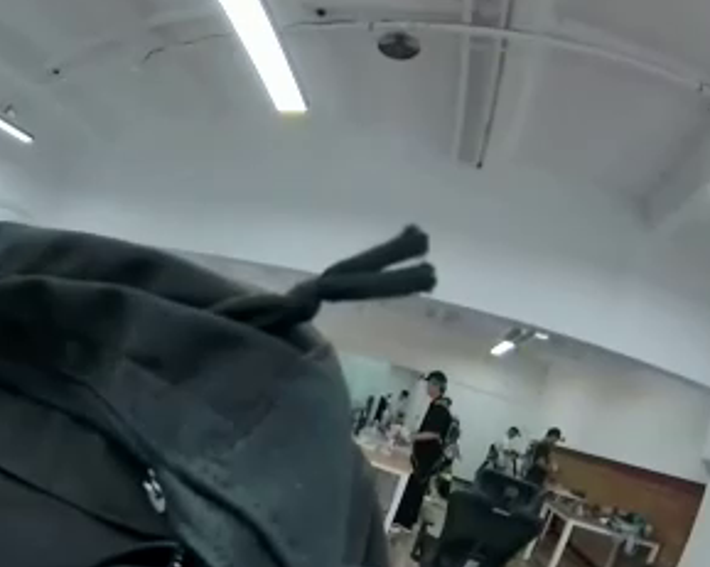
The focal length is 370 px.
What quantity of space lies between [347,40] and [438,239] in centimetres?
173.5

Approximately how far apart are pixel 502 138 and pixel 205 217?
2.887 m

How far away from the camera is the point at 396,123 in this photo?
11.695ft

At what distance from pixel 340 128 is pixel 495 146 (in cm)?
146.4

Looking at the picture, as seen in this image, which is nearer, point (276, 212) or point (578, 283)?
point (578, 283)

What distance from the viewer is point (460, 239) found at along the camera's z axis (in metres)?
3.362

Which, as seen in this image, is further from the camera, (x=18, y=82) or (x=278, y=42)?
(x=18, y=82)

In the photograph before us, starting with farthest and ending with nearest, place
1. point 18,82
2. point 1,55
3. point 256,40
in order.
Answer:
1. point 18,82
2. point 1,55
3. point 256,40

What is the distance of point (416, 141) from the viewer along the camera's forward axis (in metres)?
3.664

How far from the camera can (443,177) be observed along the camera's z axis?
354.9 centimetres

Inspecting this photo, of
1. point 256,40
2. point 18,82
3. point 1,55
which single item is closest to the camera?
point 256,40

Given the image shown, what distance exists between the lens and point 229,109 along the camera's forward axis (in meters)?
3.739

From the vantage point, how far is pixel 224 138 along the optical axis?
397.8 centimetres

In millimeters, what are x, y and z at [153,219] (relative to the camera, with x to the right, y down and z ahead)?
(-2230, -821, 3854)

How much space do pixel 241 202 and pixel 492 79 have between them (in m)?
2.475

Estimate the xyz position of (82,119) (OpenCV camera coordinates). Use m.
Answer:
(-3.279, -2.337, 3.878)

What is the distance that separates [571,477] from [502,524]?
495.4 cm

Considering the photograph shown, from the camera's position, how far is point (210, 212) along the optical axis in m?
3.772

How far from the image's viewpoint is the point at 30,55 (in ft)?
9.072

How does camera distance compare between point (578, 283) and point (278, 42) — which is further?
point (578, 283)

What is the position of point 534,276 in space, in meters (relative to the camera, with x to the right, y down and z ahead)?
(1.506, -0.098, 3.199)

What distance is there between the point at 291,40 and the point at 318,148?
3.799ft

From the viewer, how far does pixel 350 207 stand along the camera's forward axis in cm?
357.8
